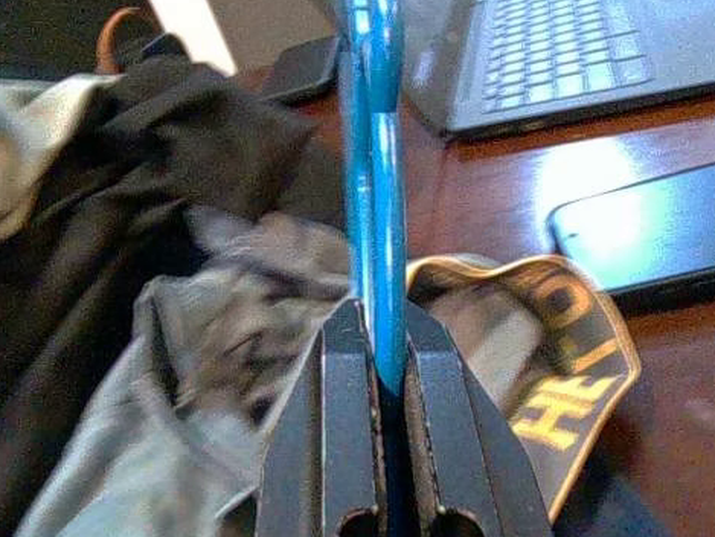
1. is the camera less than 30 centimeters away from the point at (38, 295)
yep
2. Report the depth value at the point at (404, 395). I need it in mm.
Looking through the camera, the point at (404, 395) is about 84 millimeters away.
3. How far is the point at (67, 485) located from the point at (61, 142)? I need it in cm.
A straight line from the point at (67, 485) to the point at (61, 142) would be 12.7 centimeters long.
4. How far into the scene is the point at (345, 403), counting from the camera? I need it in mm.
Measured from the camera, the point at (345, 403) is 77 millimeters away.
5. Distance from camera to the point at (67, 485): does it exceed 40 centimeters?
nope
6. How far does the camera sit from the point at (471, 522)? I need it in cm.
From where the picture was taken, the point at (471, 522) is about 6.7 centimeters away.
